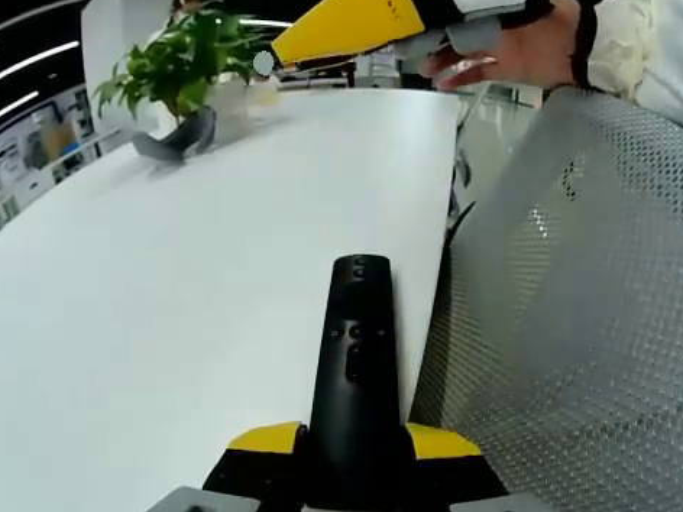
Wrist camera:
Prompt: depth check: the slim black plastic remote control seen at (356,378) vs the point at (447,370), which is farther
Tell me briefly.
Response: The point at (447,370) is further away.

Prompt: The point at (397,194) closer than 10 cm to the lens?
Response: no

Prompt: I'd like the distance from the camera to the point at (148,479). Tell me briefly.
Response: The point at (148,479) sits about 9.6 cm away.

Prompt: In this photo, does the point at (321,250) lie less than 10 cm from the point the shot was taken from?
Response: no

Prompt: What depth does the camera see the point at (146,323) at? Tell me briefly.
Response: I'd say 18.1 cm.

